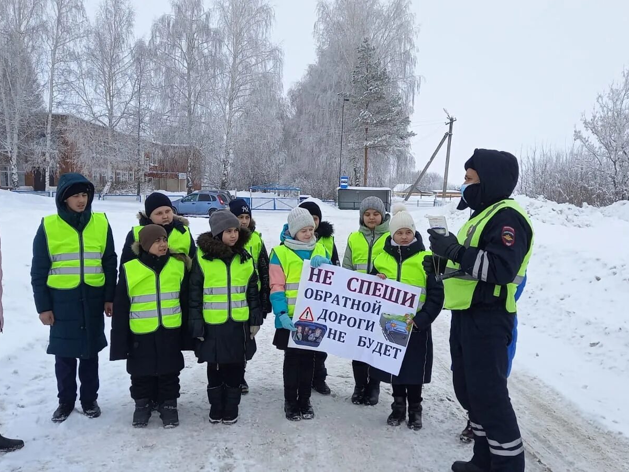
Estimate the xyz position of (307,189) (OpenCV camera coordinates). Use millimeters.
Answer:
(-643, -4152, 41277)

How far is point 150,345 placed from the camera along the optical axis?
13.0ft

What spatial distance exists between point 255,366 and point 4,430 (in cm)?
258

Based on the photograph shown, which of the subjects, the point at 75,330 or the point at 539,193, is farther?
the point at 539,193

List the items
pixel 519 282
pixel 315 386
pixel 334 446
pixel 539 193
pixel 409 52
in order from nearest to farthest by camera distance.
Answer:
1. pixel 519 282
2. pixel 334 446
3. pixel 315 386
4. pixel 539 193
5. pixel 409 52

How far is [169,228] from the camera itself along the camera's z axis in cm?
447

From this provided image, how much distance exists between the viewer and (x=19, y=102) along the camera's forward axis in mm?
26123

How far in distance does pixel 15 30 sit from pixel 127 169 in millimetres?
9560

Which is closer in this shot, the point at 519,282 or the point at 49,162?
the point at 519,282

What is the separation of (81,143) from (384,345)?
28.3 meters

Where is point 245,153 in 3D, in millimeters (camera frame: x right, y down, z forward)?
(-5183, -6155, 34890)

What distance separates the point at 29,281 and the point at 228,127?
26088 mm

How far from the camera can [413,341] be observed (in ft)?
13.8

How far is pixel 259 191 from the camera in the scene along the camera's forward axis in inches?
1479

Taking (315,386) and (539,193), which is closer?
(315,386)

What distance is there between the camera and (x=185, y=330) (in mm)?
4147

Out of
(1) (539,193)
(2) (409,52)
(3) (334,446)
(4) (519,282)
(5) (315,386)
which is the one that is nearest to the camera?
(4) (519,282)

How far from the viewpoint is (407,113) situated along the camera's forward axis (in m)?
38.3

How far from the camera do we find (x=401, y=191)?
53177 millimetres

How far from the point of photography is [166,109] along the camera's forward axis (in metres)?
30.6

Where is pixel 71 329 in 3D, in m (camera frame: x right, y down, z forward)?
(-2.10, 0.80, 3.97)

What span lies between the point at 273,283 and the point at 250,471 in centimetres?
151

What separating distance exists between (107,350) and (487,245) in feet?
16.1
